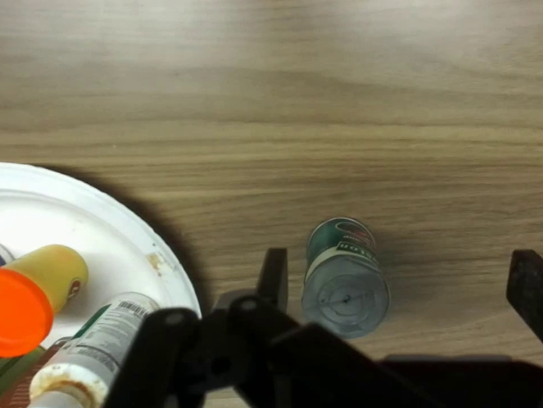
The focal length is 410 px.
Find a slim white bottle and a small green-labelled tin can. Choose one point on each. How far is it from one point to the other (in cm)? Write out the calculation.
Slim white bottle: at (102, 340), depth: about 22.5 cm
Small green-labelled tin can: at (348, 283), depth: about 20.5 cm
Gap across the image: about 13.6 cm
Depth gap = 22.5 - 20.5 = 2.0 cm
Distance = sqrt(gap across the image^2 + depth gap^2) = sqrt(13.6^2 + 2.0^2) = 13.7 cm
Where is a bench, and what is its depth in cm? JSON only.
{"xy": [410, 113], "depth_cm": 24.4}
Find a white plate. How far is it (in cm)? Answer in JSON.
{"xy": [113, 227], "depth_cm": 25.8}
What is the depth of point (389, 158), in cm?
25.2
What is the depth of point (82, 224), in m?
0.262
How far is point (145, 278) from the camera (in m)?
0.272
